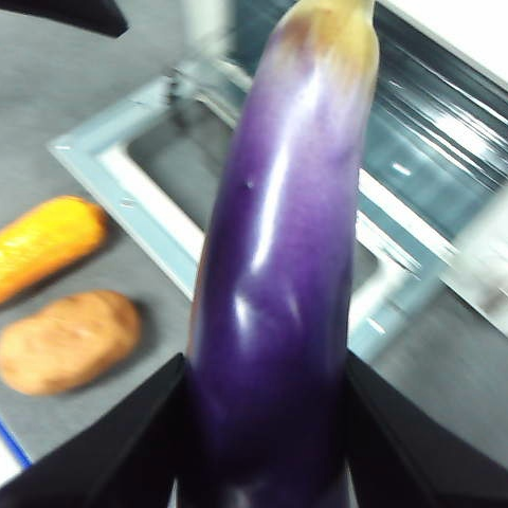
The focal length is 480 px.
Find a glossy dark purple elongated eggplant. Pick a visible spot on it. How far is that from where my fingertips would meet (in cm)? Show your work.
Where the fingertips would meet: pixel (264, 367), depth ≈ 12.3 cm
Glossy dark purple elongated eggplant: pixel (278, 275), depth ≈ 8.8 cm
Forward = object depth - fingertip depth = 8.8 - 12.3 = -3.5 cm
Right of the fingertips ≈ 0.2 cm
Down from the fingertips ≈ -2.5 cm
Distance = √(forward² + right² + down²) = √((-3.5)² + 0.2² + (-2.5)²) = 4.3 cm
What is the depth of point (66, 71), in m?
0.484
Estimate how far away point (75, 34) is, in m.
0.507
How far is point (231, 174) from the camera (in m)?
0.096
